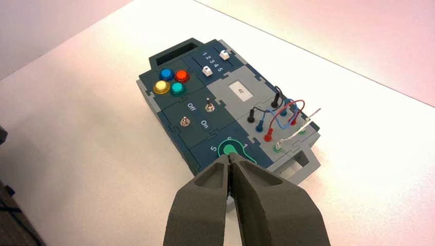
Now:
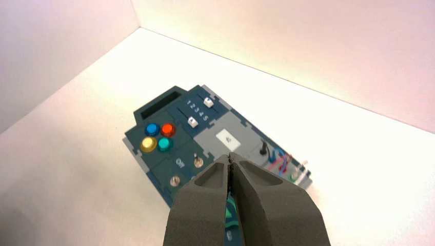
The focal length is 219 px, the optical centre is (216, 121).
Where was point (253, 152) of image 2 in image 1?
[264, 103]
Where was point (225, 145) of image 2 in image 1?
[238, 95]
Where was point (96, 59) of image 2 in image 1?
[112, 11]
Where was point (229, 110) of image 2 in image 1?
[244, 64]
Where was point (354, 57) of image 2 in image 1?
[377, 25]
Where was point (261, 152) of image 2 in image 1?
[273, 105]
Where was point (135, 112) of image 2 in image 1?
[150, 58]
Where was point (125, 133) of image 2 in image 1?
[139, 76]
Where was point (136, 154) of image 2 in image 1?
[149, 95]
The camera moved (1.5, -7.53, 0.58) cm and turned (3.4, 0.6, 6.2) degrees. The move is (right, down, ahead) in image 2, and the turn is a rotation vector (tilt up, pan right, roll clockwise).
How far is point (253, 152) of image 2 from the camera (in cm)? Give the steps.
Same point in image 1: (264, 103)
Lens distortion: small
Without the rotation = (264, 103) rotated by (-3.4, -0.6, -6.2) degrees = (260, 111)
Disparity in y = 111 - 152 = -41 px
Pixels from centre = 111 - 121 = -10 px
Depth = (focal length · move down - pixels from centre · move ahead) / disparity = (219 · (-7.53) - (-10) · 0.58) / (-41) = (-1649.07 - (-5.8)) / (-41) = -1643.27 / (-41) = 40.1 cm
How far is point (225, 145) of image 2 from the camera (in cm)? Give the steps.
Same point in image 1: (238, 95)
Lens distortion: small
Without the rotation = (238, 95) rotated by (-3.4, -0.6, -6.2) degrees = (233, 106)
Disparity in y = 106 - 145 = -39 px
Pixels from centre = 106 - 121 = -15 px
Depth = (focal length · move down - pixels from centre · move ahead) / disparity = (219 · (-7.53) - (-15) · 0.58) / (-39) = (-1649.07 - (-8.7)) / (-39) = -1640.37 / (-39) = 42.1 cm
